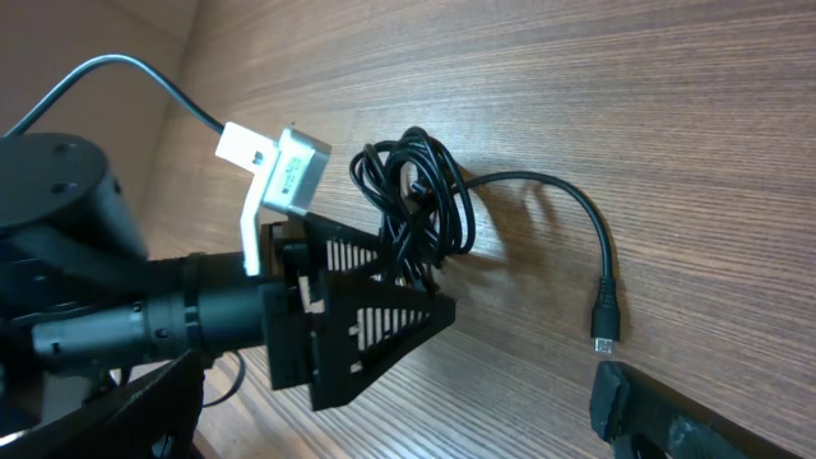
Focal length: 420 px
1. How far is the plug at (604, 311) from where the fingertips are in mm? A rough figure will do. Format: JSON
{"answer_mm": 191}
